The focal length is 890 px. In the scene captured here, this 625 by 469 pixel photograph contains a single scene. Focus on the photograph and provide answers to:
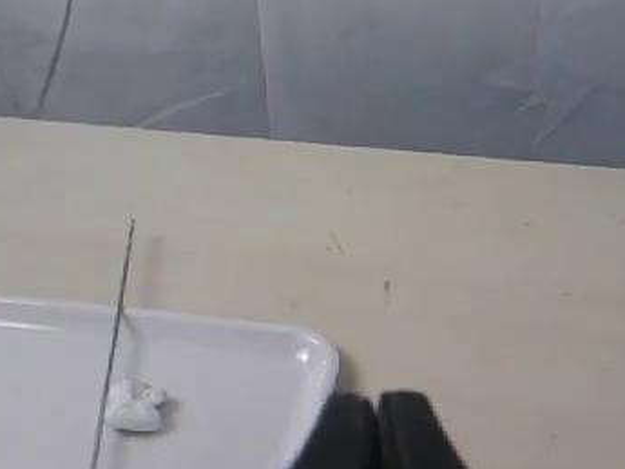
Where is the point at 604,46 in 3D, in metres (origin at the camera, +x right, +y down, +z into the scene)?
(0.227, -0.147, 0.680)

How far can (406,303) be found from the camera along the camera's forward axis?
52.1 centimetres

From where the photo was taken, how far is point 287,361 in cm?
47.5

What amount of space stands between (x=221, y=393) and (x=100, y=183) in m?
0.254

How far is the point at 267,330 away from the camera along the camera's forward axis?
0.490 m

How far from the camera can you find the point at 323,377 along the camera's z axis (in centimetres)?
45.8

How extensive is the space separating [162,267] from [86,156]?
173 millimetres

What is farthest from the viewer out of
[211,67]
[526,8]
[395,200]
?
[211,67]

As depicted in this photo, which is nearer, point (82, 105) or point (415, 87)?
point (415, 87)

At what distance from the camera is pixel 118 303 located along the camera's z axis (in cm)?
52.4

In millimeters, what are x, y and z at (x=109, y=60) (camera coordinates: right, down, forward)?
(-186, -161, 842)

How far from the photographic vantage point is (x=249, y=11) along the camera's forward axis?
760mm

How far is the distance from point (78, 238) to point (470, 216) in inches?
10.18

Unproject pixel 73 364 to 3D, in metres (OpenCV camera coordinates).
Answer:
(-0.123, 0.068, 0.478)

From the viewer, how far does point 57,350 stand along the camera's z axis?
0.489 meters

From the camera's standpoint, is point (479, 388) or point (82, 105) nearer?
point (479, 388)

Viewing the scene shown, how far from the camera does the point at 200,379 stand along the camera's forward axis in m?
0.465

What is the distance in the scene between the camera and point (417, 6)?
2.326ft

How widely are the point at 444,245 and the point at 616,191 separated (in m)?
0.146

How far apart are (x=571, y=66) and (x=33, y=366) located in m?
0.460

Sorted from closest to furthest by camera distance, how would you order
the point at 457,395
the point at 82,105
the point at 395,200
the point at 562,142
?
the point at 457,395
the point at 395,200
the point at 562,142
the point at 82,105

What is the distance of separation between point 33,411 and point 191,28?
0.435 meters

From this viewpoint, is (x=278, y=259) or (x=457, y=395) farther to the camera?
(x=278, y=259)
